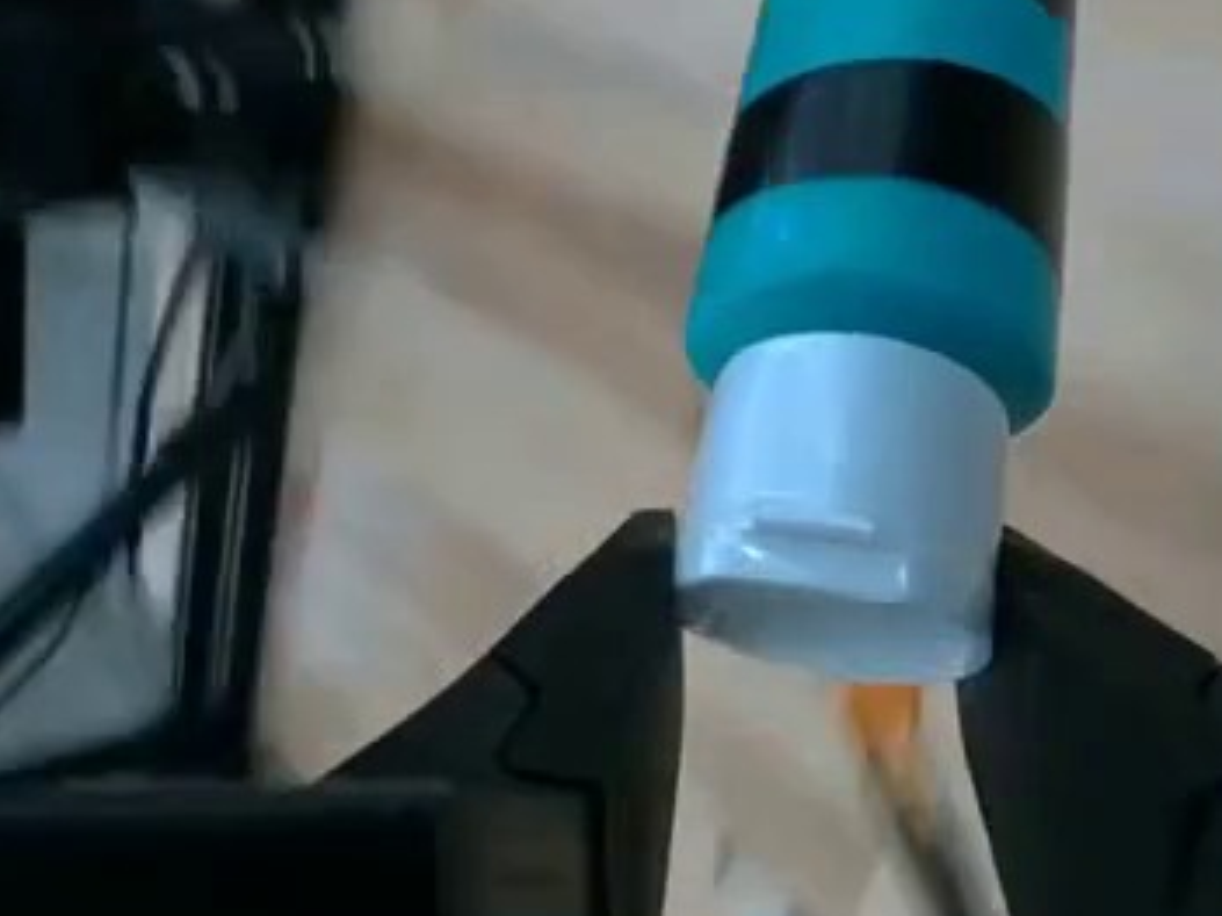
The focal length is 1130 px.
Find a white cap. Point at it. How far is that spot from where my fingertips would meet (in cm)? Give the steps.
Where the fingertips would meet: pixel (823, 566), depth ≈ 10.9 cm
White cap: pixel (840, 517), depth ≈ 8.4 cm
Ahead = object depth − fingertip depth = 8.4 − 10.9 = -2.5 cm
Right of the fingertips ≈ -0.1 cm
Down from the fingertips ≈ -0.8 cm
Straight-line distance = √(ahead² + right² + down²) = √((-2.5)² + (-0.1)² + (-0.8)²) = 2.6 cm
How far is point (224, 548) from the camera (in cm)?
65.0
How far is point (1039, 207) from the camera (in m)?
0.10
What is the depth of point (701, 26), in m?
0.40
